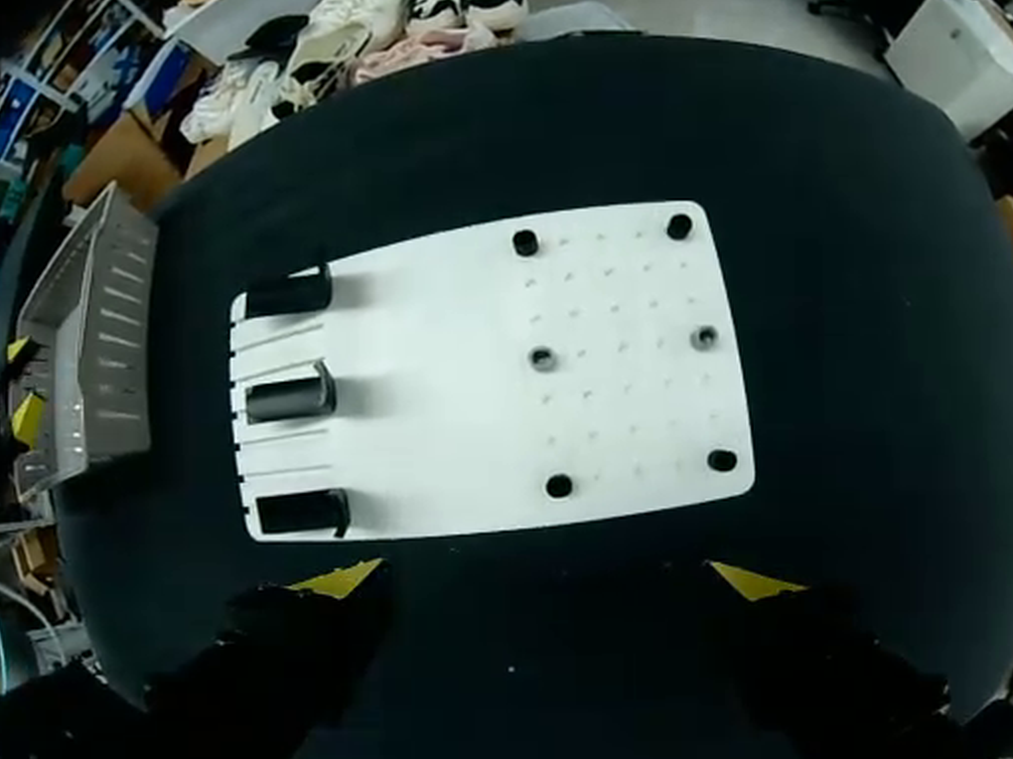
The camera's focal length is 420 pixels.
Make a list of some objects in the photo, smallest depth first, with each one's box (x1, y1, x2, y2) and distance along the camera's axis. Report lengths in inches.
- black round knob: [707, 449, 737, 473], 7.5 in
- black round knob: [667, 215, 693, 240], 7.5 in
- black round knob: [512, 230, 538, 258], 7.7 in
- white plastic board: [230, 203, 755, 540], 7.9 in

